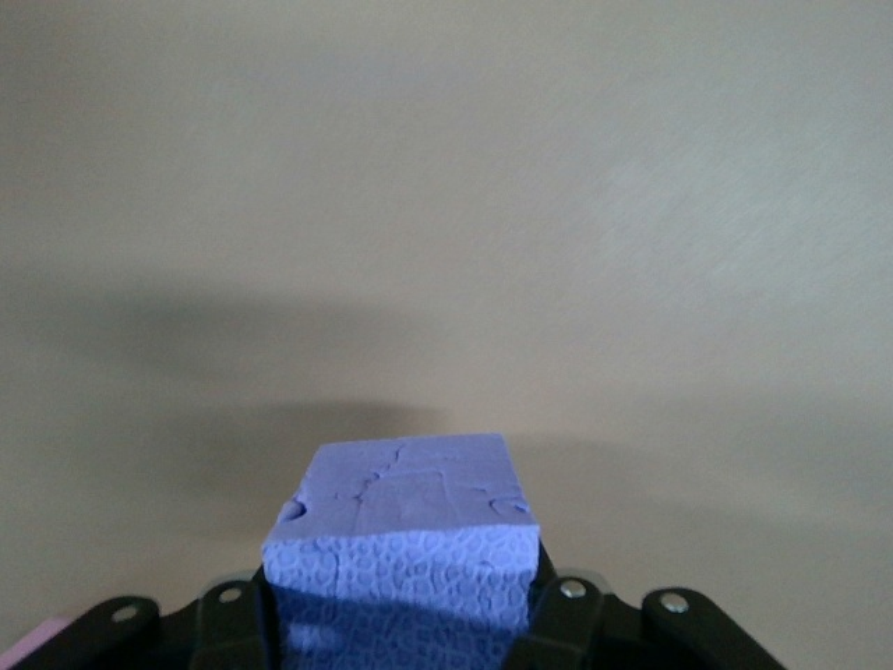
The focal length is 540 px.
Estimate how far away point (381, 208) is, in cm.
23.0
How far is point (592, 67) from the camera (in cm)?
22.0
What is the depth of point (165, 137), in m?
0.231
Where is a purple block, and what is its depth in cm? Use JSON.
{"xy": [401, 552], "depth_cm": 10.8}
